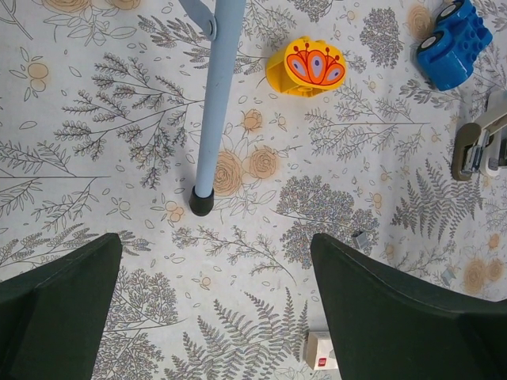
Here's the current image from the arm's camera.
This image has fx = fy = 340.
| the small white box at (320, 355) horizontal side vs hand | right |
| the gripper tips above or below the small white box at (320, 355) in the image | above |
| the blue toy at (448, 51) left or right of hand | right |
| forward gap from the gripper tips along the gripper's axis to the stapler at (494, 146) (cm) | 21.5 |
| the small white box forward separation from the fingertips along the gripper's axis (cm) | 0.7 |
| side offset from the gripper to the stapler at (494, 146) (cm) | 32.1 right |
